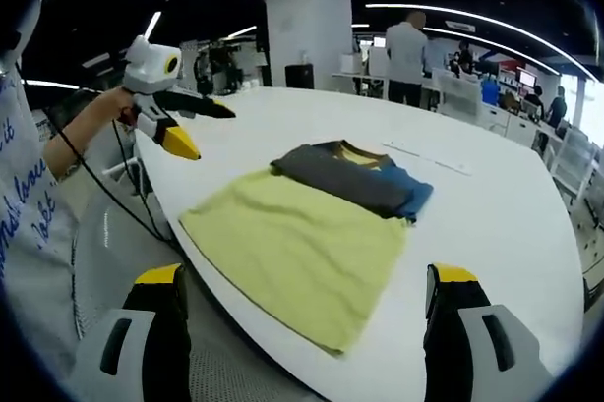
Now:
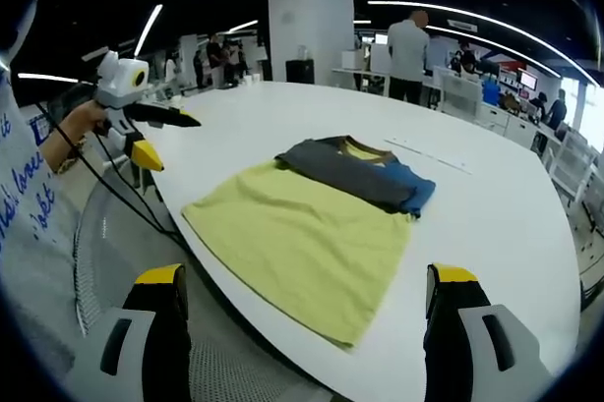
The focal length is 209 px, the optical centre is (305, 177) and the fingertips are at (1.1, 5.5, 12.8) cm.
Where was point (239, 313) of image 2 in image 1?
[232, 317]
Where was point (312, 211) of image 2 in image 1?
[306, 217]
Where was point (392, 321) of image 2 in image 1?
[386, 326]
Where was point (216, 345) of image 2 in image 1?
[210, 349]
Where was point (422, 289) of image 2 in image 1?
[422, 290]
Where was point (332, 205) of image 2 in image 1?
[326, 211]
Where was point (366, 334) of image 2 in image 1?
[358, 340]
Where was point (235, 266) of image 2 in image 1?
[229, 272]
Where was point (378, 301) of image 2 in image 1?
[371, 307]
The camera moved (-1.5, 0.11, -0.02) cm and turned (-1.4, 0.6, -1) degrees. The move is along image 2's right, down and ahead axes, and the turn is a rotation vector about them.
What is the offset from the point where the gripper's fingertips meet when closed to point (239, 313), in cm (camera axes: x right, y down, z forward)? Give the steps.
Match in image 1: (232, 317)
Lens distortion: too large to triangulate
Depth ≈ 21.1 cm
Right of the camera ≈ -8.3 cm
Down from the camera ≈ 17.0 cm
Offset = (right, down, depth) - fingertips = (-8.3, 17.0, 21.1) - (1.1, 5.5, 12.8) = (-9.4, 11.5, 8.3) cm
Would the fingertips close on that exact spot? no
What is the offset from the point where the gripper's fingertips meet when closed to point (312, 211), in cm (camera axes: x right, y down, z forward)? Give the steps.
Match in image 1: (306, 217)
Lens distortion: small
With the camera's turn undone = (306, 217) rotated by (1.4, -0.6, 1) degrees = (303, 212)
Shift in x = 303 - 312 = -9 px, too small to triangulate
Depth ≈ 35.4 cm
Right of the camera ≈ 1.1 cm
Down from the camera ≈ 5.9 cm
Offset = (right, down, depth) - fingertips = (1.1, 5.9, 35.4) - (1.1, 5.5, 12.8) = (0.0, 0.4, 22.6) cm
Would the fingertips close on that exact spot? no
